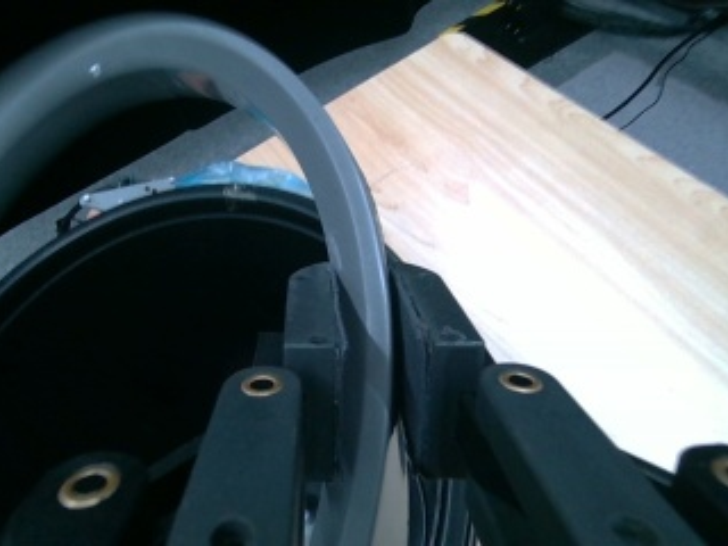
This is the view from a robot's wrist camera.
- viewer distance to the point at column 635, row 324: 45.0 cm
- further back: the point at column 235, row 208 or the point at column 669, row 53: The point at column 669, row 53
- z offset the point at column 592, row 96 from the point at column 578, row 365: 103.9 cm
- depth to the point at column 533, row 251: 50.2 cm
- measured depth of the point at column 563, row 487: 5.3 cm
- the point at column 563, row 487 to the point at column 533, row 251 dist: 47.3 cm
- Euclidean the point at column 669, row 53–the point at column 592, row 96: 26.8 cm
